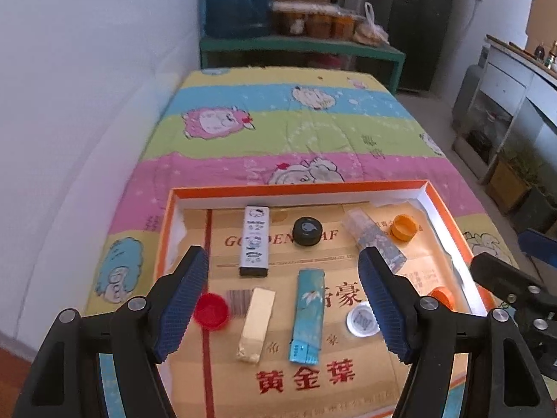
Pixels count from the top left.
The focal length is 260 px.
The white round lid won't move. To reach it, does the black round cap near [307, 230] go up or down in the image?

down

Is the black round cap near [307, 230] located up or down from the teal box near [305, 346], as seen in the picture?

up

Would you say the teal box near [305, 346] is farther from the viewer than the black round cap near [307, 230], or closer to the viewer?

closer

